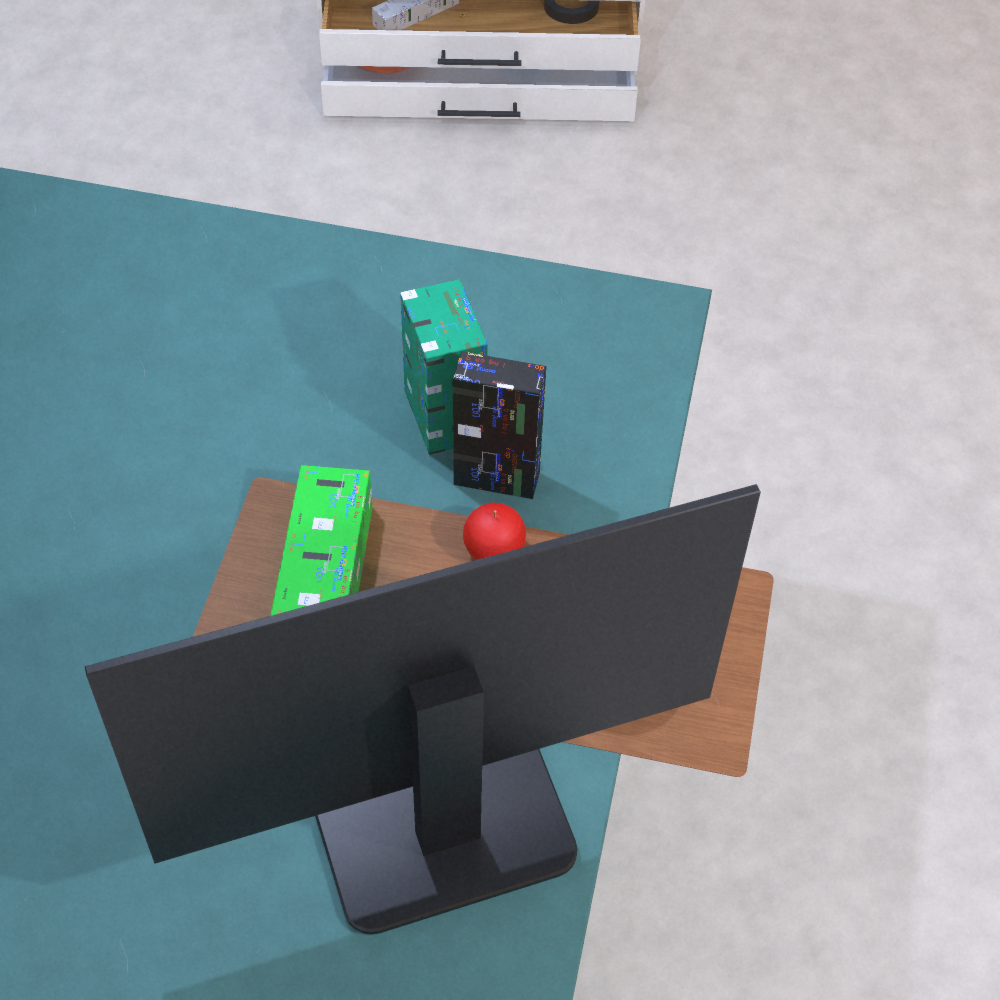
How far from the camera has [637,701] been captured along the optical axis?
4.779ft

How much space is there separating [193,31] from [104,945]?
2.342 metres

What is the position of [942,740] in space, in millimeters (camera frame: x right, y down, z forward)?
(651, 354, 2423)

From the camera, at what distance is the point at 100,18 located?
11.056 feet

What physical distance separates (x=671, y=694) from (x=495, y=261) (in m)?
0.690

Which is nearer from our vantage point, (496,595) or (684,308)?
(496,595)

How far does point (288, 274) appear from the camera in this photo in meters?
1.941

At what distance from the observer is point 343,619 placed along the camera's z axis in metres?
1.193

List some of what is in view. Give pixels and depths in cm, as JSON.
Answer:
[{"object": "monitor", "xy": [428, 707], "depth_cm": 128.4}]

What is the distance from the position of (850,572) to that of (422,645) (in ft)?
4.826

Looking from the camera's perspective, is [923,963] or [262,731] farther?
[923,963]

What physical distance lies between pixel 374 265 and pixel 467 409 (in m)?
0.370

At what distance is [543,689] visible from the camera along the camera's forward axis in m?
1.380

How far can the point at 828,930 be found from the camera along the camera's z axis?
2247 millimetres

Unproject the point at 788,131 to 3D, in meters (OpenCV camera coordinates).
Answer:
(0.562, -0.717, 3.206)

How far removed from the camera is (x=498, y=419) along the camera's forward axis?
5.436ft

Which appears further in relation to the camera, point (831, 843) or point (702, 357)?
point (702, 357)

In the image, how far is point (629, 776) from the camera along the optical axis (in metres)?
2.379
